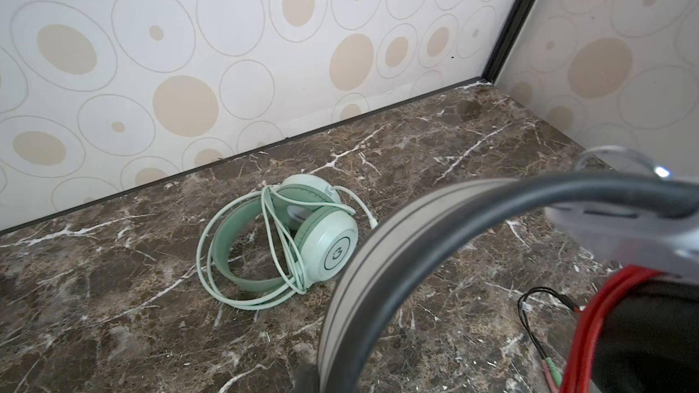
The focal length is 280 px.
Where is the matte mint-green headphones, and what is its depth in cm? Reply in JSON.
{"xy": [305, 208], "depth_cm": 37.7}
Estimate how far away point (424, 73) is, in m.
0.669
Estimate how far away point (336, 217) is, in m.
0.353
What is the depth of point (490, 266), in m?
0.423
